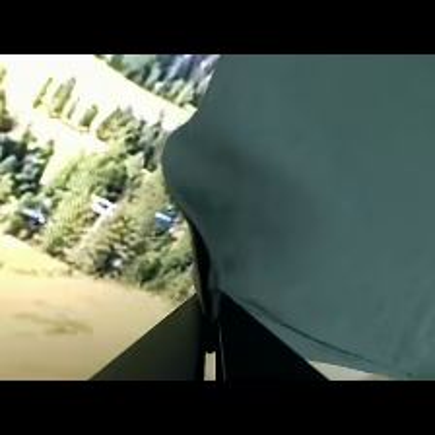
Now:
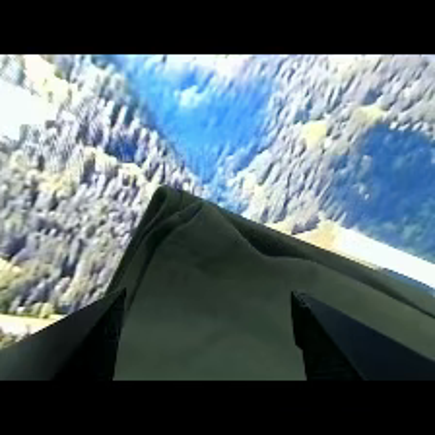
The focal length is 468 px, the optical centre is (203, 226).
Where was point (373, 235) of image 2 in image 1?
out of view
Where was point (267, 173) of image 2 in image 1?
out of view
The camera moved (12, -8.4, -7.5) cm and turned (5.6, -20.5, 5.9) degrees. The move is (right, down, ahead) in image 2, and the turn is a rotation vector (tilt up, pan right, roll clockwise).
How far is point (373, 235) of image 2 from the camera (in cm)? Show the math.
Match in image 1: out of view, so can't triangulate
Depth by eye ≈ 27.5 cm
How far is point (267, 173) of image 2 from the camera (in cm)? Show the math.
Match in image 1: out of view, so can't triangulate
Depth by eye ≈ 24.1 cm
